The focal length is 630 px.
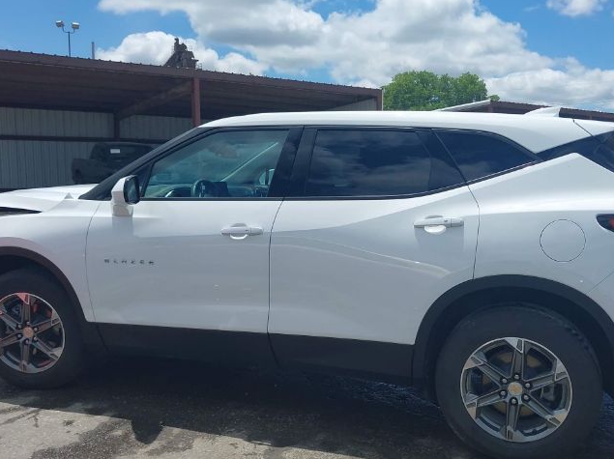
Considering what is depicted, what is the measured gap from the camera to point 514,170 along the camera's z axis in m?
3.11

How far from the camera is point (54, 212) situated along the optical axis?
4.04m

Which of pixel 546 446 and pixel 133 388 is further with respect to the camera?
pixel 133 388

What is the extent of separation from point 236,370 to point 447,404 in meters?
1.94

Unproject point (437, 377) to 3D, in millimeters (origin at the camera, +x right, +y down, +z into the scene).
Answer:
(665, 753, 3151)

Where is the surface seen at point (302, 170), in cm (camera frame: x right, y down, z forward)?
(-3, -33, 353)

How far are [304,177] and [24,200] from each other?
2006 millimetres

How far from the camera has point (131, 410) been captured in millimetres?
3886

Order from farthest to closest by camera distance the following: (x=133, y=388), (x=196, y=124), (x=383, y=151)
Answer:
(x=196, y=124) → (x=133, y=388) → (x=383, y=151)

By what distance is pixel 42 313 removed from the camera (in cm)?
413

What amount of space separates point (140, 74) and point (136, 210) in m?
15.1

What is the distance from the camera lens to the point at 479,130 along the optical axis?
10.6ft

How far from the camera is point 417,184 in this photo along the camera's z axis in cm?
326

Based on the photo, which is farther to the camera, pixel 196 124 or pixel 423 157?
pixel 196 124

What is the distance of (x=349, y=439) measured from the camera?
3417 mm

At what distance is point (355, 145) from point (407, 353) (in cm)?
117

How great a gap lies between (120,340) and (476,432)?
2160 mm

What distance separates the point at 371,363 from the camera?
327 cm

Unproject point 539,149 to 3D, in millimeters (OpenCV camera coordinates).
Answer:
(1171, -405, 3116)

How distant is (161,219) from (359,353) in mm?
1378

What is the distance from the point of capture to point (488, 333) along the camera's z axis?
3.00 metres

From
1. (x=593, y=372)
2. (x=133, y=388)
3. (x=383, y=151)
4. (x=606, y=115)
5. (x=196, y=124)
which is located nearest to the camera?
(x=593, y=372)
